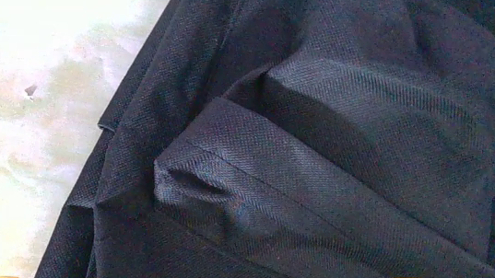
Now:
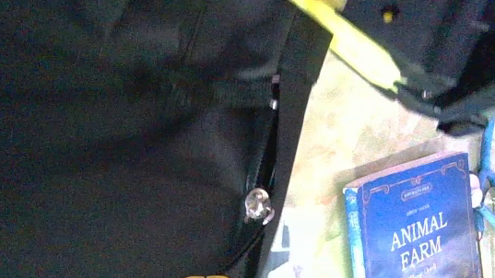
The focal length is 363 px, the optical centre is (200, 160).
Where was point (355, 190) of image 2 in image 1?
out of view
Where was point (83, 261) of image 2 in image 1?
out of view
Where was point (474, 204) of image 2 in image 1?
out of view
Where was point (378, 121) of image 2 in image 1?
out of view
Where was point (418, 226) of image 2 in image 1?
out of view
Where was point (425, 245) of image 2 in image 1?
out of view
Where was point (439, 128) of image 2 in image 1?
out of view
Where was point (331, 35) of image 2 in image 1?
out of view
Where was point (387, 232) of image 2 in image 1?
out of view
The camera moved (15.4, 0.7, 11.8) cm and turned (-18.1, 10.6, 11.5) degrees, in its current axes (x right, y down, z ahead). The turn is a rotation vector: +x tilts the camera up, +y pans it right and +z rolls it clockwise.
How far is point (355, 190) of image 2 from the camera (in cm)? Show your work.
Same point in image 1: out of view, so can't triangulate
Estimated depth ≈ 24.5 cm
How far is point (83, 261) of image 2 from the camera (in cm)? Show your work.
Same point in image 1: out of view, so can't triangulate
Estimated depth ≈ 16.4 cm
